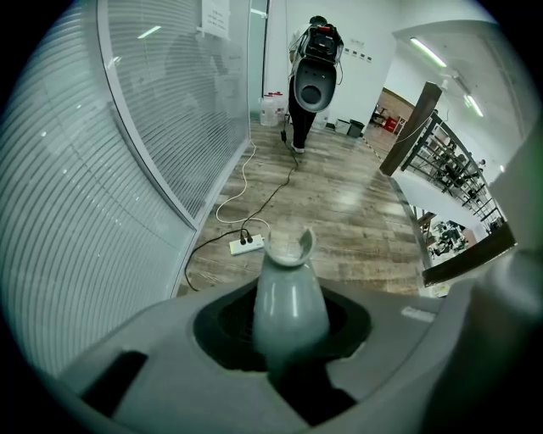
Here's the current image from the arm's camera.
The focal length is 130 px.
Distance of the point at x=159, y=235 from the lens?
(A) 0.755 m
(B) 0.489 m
B
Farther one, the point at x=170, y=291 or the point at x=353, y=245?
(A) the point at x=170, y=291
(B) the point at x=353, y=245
B
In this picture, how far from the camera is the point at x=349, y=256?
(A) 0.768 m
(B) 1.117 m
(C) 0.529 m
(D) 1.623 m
A
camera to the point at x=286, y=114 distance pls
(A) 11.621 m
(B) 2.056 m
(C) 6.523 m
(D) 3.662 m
B
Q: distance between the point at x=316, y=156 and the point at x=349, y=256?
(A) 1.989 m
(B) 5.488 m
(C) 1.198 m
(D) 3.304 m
C
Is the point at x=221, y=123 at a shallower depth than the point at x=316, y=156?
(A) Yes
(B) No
A
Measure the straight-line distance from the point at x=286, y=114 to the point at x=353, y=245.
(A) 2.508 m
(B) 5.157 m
A
